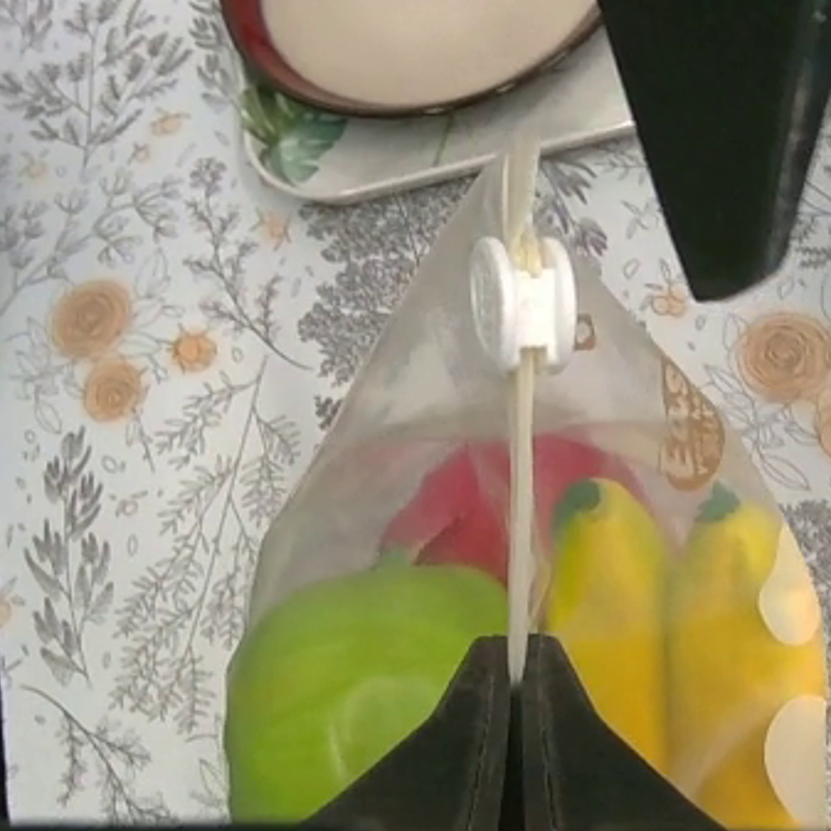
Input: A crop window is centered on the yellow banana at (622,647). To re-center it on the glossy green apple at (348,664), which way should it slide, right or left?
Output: left
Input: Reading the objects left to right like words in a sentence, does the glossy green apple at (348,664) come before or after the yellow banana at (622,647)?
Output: before
